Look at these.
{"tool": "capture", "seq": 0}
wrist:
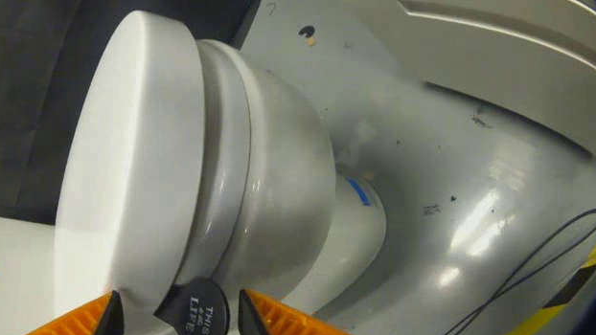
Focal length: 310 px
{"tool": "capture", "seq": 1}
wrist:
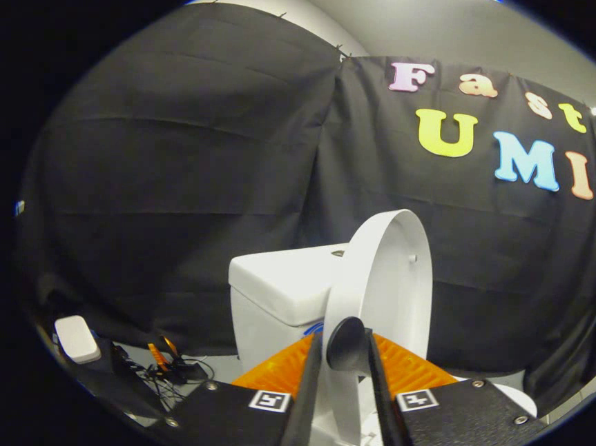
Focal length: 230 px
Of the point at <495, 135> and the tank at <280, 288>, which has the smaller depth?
The tank at <280, 288> is in front.

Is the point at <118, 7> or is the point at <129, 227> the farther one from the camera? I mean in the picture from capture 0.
The farther one is the point at <118, 7>.

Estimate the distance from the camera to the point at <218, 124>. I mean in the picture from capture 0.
It's about 17.4 centimetres away.

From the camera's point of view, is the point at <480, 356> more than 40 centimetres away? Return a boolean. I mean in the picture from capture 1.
True

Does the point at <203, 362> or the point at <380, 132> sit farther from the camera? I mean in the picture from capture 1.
the point at <380, 132>

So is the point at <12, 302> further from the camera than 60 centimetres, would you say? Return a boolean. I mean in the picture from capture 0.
False

